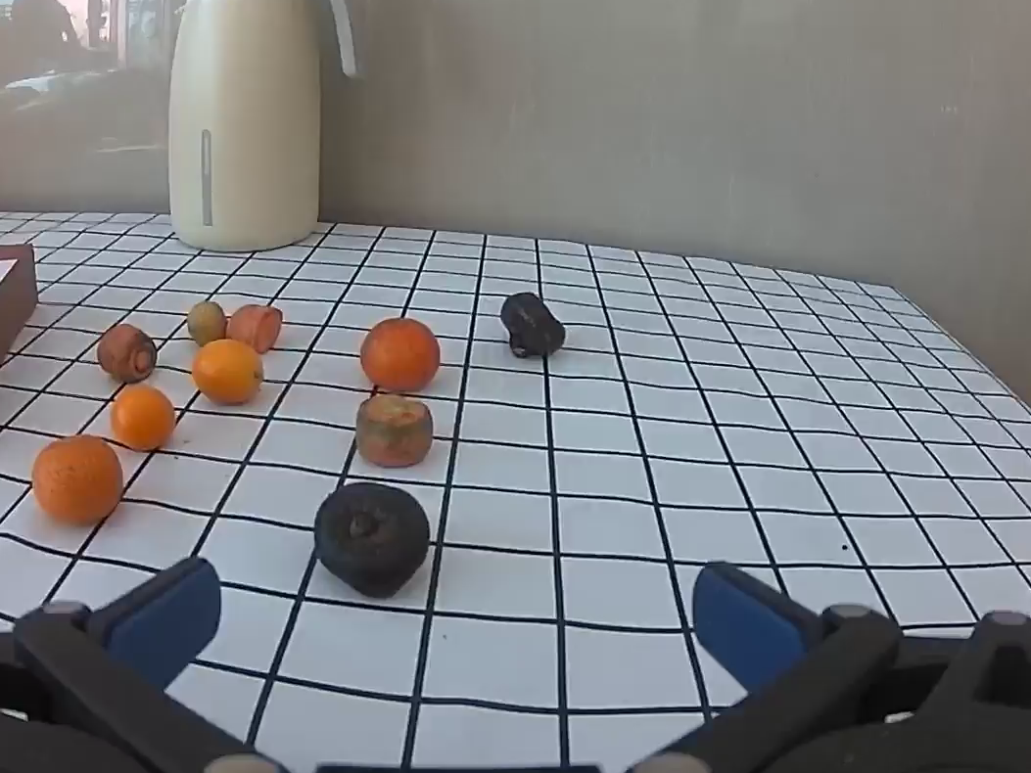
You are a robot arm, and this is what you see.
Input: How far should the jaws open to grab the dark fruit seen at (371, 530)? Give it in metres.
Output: Just about 0.043 metres.
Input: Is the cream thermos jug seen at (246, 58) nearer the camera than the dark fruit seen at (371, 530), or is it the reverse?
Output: The dark fruit is nearer the lens.
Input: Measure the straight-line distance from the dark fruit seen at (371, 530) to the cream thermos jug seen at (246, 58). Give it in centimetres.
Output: Somewhere around 42.4 centimetres.
